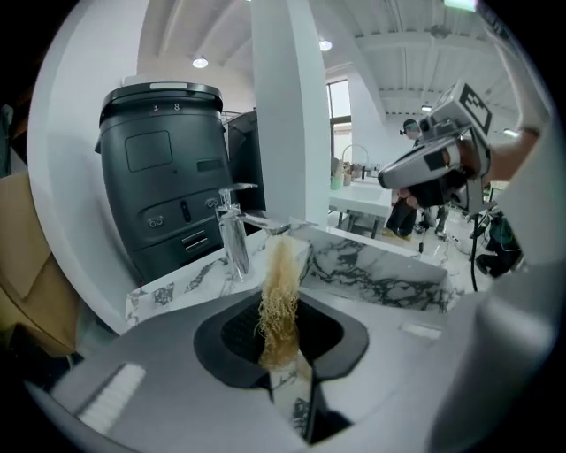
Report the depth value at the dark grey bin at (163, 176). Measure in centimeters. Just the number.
36.4
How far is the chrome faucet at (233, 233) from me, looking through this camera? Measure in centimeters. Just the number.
20.7
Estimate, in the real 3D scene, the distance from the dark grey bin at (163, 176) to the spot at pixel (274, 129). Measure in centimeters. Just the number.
44.6
